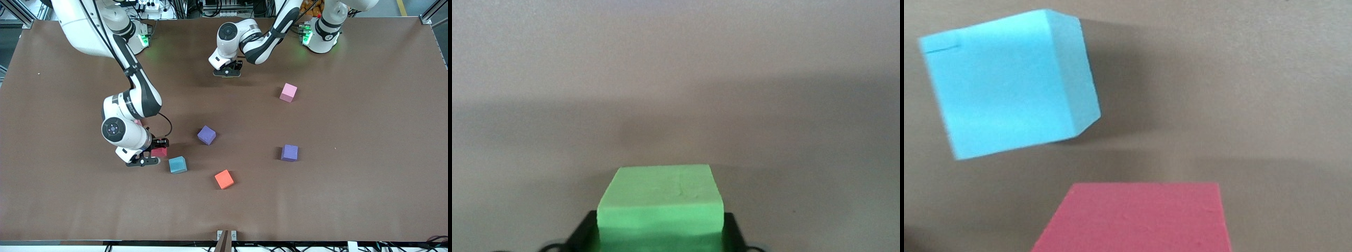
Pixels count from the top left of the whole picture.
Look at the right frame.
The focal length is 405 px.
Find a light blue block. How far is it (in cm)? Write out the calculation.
Position in the image: (1009, 81)
Opposite edges: (996, 20), (1026, 146)
Apparent size = sqrt((1026 - 996)**2 + (146 - 20)**2) = 130 px
Physical size ~ 5.9 cm
Distance = focal length * physical size / apparent size = 405 * 5.9 / 130 = 18.4 cm
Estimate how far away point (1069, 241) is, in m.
0.125
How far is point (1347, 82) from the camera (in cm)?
23.2
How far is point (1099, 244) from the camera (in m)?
0.124
